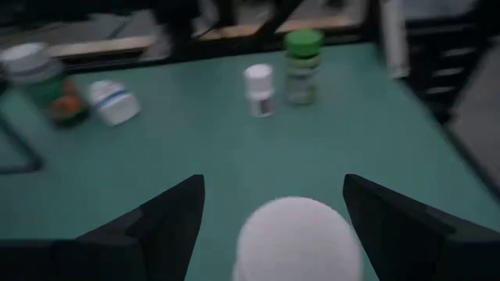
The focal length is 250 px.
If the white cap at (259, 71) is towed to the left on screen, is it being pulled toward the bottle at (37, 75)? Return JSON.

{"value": "yes"}

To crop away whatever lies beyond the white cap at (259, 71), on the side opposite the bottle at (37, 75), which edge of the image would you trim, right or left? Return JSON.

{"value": "right"}

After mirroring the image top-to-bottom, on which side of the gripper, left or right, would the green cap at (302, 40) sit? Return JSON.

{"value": "right"}

